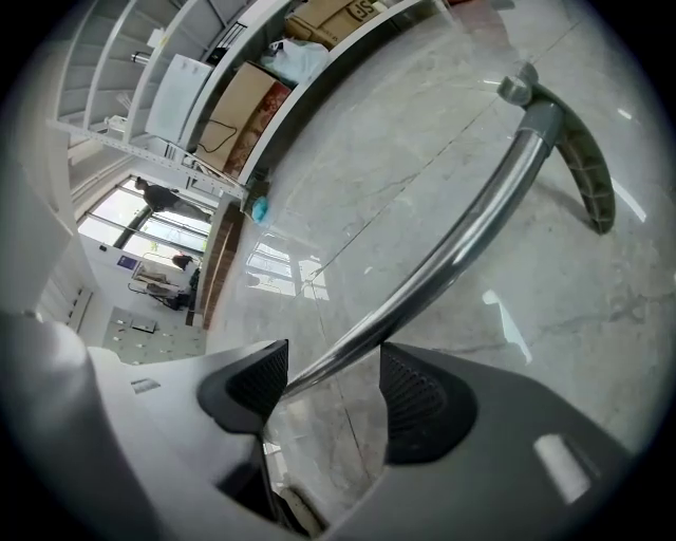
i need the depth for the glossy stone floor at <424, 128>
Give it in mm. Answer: 165 mm
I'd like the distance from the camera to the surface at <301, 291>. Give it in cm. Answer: 27.5 cm
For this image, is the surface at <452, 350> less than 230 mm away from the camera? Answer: Yes
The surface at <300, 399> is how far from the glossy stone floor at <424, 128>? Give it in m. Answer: 0.433 m
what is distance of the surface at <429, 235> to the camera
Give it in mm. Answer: 136 mm
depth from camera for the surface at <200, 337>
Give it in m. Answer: 2.188 m
